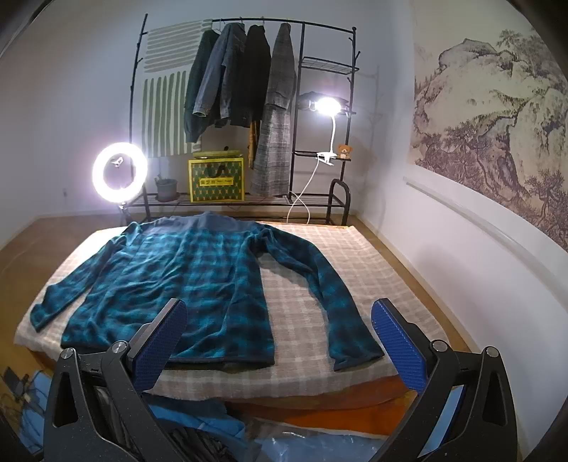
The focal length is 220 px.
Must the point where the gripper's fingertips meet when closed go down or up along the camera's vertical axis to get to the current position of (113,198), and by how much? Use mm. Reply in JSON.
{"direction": "up", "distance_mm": 198}

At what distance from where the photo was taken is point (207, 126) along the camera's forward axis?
0.99 m

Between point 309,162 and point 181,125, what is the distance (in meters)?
1.01

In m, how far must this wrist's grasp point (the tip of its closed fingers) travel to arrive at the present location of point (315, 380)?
0.27

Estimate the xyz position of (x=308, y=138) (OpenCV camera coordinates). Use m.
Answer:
(0.204, -0.731, 1.541)

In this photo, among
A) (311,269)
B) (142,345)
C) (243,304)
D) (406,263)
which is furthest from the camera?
(406,263)

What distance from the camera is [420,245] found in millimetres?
1071

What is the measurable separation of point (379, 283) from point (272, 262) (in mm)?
313

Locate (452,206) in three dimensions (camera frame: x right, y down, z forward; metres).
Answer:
(0.822, -0.132, 0.796)

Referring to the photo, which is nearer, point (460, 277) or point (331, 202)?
point (460, 277)

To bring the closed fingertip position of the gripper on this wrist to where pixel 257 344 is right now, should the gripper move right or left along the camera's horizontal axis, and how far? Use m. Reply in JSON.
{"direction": "left", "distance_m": 0.045}

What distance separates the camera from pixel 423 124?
0.92m

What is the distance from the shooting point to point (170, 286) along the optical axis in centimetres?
47.1

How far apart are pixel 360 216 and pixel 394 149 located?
75.3 cm

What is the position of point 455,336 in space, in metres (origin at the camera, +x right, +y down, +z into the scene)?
(0.800, 0.472, 0.672)

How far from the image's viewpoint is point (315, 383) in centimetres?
29.6

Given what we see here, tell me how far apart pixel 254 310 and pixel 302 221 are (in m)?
1.29

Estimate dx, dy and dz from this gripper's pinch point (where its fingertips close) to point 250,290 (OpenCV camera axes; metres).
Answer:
(-0.071, 0.089, 0.338)

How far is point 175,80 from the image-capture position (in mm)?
925

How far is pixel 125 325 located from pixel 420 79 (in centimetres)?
166.5

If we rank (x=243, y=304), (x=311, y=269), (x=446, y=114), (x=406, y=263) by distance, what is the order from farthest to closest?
(x=406, y=263) > (x=446, y=114) > (x=311, y=269) > (x=243, y=304)

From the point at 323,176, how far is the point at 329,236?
1.04 metres

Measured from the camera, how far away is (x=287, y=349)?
35.7 centimetres

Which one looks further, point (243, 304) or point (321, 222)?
point (321, 222)

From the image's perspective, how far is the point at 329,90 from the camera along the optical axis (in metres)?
1.39

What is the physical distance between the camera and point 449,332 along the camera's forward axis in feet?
2.31

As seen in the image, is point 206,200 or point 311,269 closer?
point 311,269
